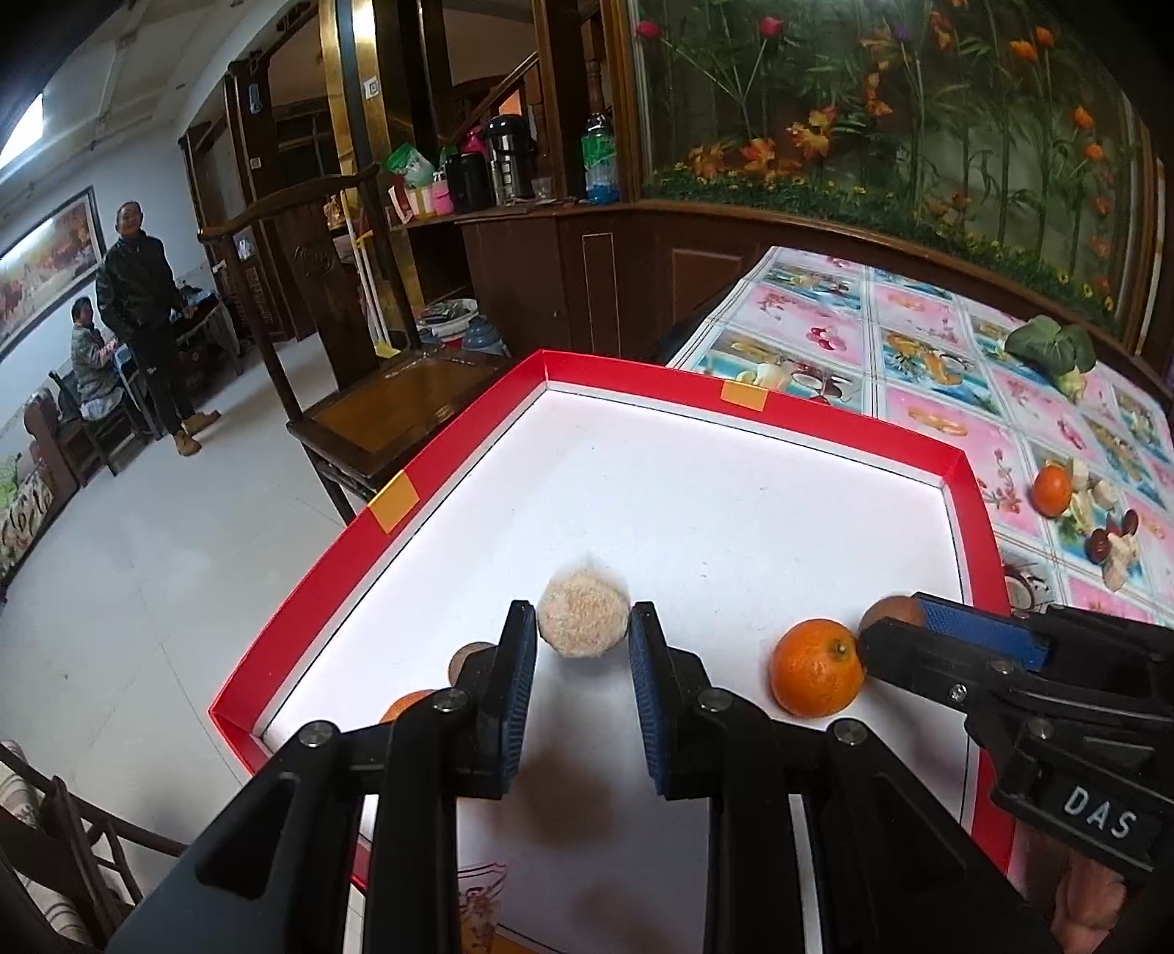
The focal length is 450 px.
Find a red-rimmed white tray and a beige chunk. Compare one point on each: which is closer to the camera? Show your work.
Red-rimmed white tray: pixel (752, 511), depth ~ 19.7 cm
Beige chunk: pixel (580, 610), depth ~ 11.6 cm
Depths: 11.6 < 19.7
Closer: beige chunk
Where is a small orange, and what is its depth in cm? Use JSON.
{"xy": [817, 674], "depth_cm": 11.3}
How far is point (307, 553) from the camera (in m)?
1.24
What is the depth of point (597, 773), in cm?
12.1
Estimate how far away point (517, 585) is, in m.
0.18
